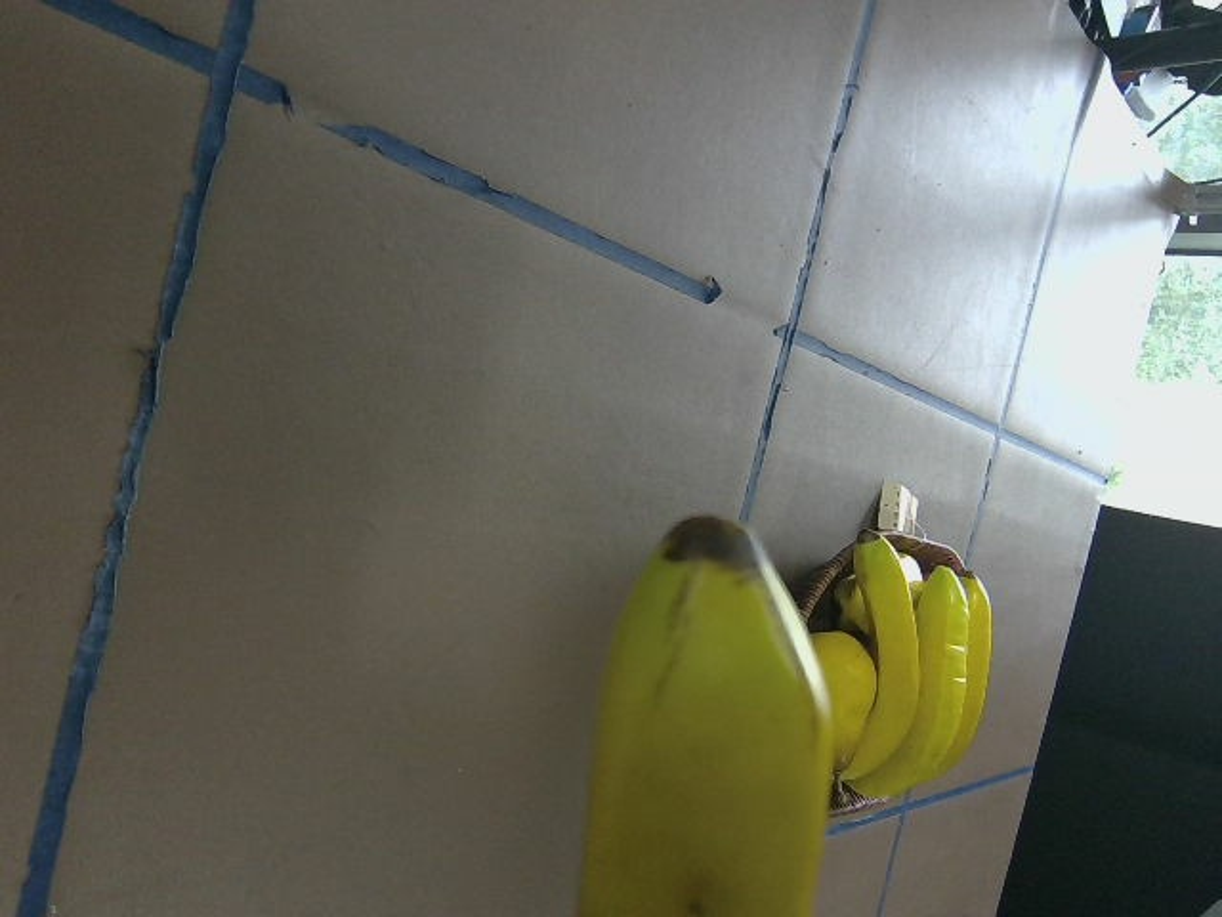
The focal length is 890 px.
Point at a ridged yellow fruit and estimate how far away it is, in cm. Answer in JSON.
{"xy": [846, 667], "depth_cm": 60.9}
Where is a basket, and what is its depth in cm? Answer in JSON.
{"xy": [816, 606], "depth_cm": 64.9}
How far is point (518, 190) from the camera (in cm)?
43.1
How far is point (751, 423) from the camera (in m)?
0.599
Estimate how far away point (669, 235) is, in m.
0.511
